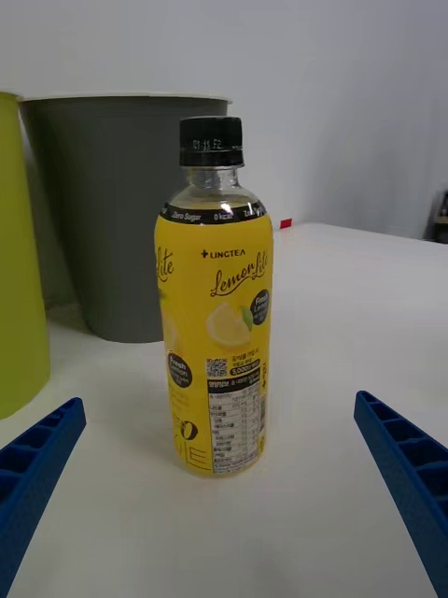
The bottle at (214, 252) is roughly 6.0 centimeters across.
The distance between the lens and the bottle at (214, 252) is 17.0 centimeters.
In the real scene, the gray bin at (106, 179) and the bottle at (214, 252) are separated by 18.3 centimeters, point to point.
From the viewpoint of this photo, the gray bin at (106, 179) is 30.6 centimeters away.
